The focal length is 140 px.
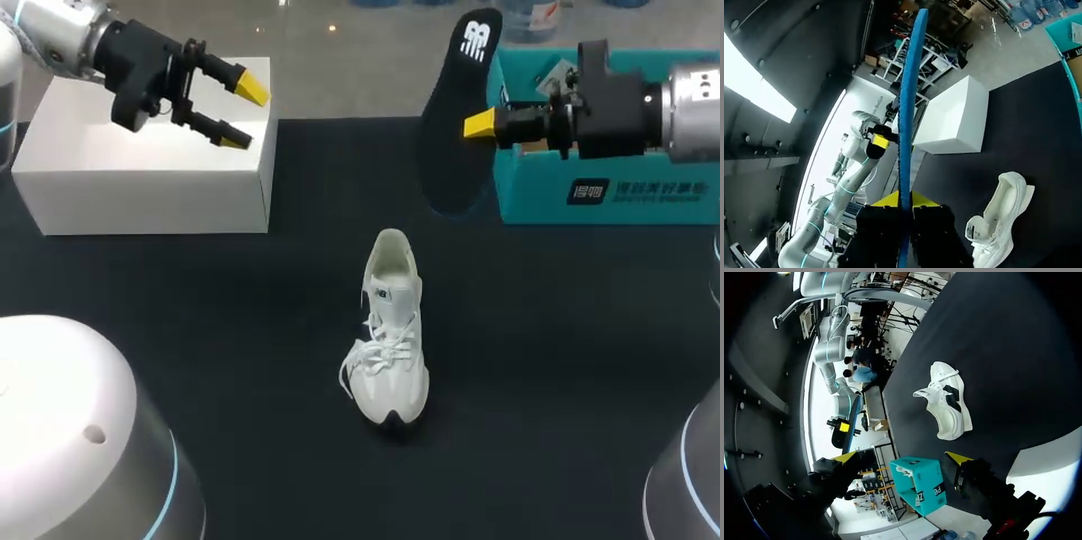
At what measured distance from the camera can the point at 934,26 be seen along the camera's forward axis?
4.034 meters

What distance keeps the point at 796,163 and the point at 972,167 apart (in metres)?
5.212

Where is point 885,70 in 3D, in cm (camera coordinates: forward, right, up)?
(488.3, -65.7, 234.7)

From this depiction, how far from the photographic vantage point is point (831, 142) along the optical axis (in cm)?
434.8

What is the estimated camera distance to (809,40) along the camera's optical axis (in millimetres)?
2211

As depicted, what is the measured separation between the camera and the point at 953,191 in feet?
1.760

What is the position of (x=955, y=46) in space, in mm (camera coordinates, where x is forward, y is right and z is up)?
(2947, 1297, 2197)

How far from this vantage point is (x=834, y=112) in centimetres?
449.5

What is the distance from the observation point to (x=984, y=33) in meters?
2.345

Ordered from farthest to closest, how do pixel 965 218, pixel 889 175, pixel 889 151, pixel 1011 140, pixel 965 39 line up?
pixel 965 39
pixel 889 151
pixel 889 175
pixel 965 218
pixel 1011 140

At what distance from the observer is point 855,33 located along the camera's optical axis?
10.409 ft

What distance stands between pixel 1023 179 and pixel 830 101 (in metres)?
5.216

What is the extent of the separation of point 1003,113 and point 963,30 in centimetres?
506.7

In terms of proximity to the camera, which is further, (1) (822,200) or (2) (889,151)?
(2) (889,151)

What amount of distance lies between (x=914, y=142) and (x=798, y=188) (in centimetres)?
511.1

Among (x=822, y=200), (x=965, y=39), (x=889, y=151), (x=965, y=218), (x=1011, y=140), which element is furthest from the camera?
(x=965, y=39)

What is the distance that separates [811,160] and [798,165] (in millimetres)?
609

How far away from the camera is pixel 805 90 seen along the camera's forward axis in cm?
334.7

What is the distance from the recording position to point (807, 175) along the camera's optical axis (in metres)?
3.859

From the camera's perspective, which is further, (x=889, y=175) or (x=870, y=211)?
(x=889, y=175)

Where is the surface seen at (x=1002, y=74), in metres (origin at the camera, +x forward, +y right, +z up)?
(1.530, 1.374, 0.853)

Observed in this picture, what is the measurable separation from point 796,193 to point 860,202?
244.1cm

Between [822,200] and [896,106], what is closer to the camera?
[822,200]
